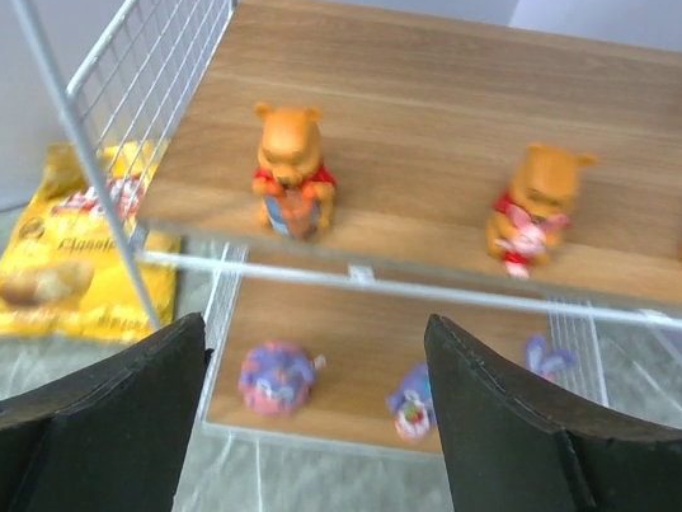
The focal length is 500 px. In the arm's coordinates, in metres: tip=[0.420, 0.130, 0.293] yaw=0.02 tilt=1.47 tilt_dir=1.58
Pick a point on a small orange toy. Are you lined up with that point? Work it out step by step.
Small orange toy: at (295, 186)
Spot straight below the gripper: (312, 495)
Offset right in the image ≈ -0.009 m
Offset up in the image ≈ 0.061 m
Image right, in the arm's axes = (cos(yaw), sin(yaw)) = (cos(0.02), sin(0.02)) = (1.000, 0.020)
Image up, in the arm's axes = (-sin(yaw), cos(yaw)) = (-0.020, 1.000)
Move = offset right × image right + offset up × image up = -0.009 × (1.000, 0.020) + 0.061 × (-0.020, 1.000) = (-0.010, 0.061) m
New position = tip + move = (0.420, 0.130) + (-0.010, 0.061) = (0.410, 0.191) m
Distance to move = √((-0.010)² + 0.061²) = 0.062 m
Lined up (within 0.02 m)? 0.062 ≥ 0.02, so no
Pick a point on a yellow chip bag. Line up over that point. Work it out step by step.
Yellow chip bag: at (61, 281)
Spot straight below the gripper: (312, 495)
Offset right in the image ≈ -0.225 m
Offset up in the image ≈ 0.164 m
Image right, in the arm's axes = (cos(yaw), sin(yaw)) = (cos(0.02), sin(0.02)) = (1.000, 0.020)
Image up, in the arm's axes = (-sin(yaw), cos(yaw)) = (-0.020, 1.000)
Move = offset right × image right + offset up × image up = -0.225 × (1.000, 0.020) + 0.164 × (-0.020, 1.000) = (-0.228, 0.160) m
New position = tip + move = (0.420, 0.130) + (-0.228, 0.160) = (0.192, 0.290) m
Distance to move = √((-0.228)² + 0.160²) = 0.279 m
Lined up to begin with (within 0.02 m)? 0.279 ≥ 0.02, so no
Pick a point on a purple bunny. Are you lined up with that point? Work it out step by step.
Purple bunny: at (544, 362)
Spot straight below the gripper: (312, 495)
Offset right in the image ≈ 0.173 m
Offset up in the image ≈ 0.084 m
Image right, in the arm's axes = (cos(yaw), sin(yaw)) = (cos(0.02), sin(0.02)) = (1.000, 0.020)
Image up, in the arm's axes = (-sin(yaw), cos(yaw)) = (-0.020, 1.000)
Move = offset right × image right + offset up × image up = 0.173 × (1.000, 0.020) + 0.084 × (-0.020, 1.000) = (0.171, 0.087) m
New position = tip + move = (0.420, 0.130) + (0.171, 0.087) = (0.591, 0.217) m
Distance to move = √(0.171² + 0.087²) = 0.192 m
Lined up (within 0.02 m)? 0.192 ≥ 0.02, so no
